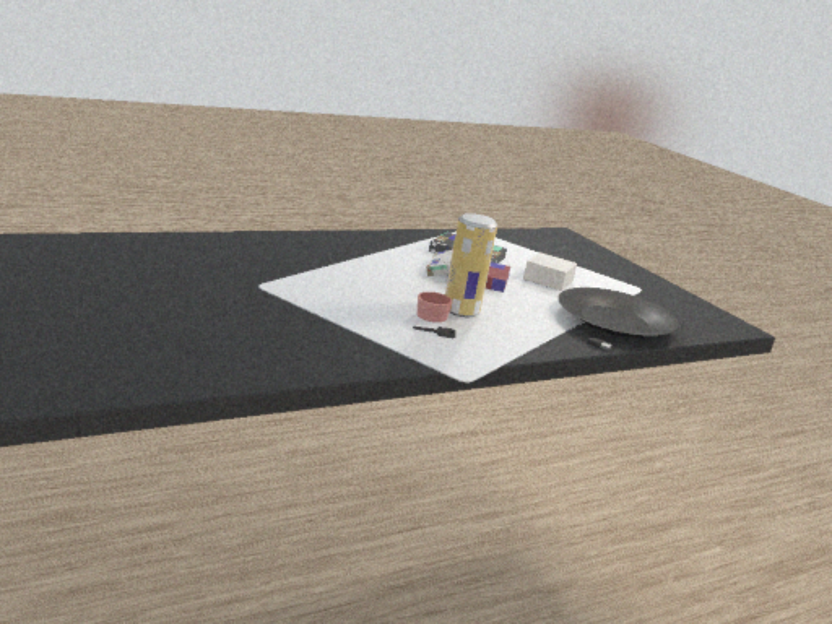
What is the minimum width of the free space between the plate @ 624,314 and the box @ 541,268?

3.1 cm.

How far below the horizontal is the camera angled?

22°.

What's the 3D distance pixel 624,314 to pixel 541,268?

15.0 cm.

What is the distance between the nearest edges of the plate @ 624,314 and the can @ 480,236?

11.9 cm.

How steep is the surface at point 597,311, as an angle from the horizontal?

2°.

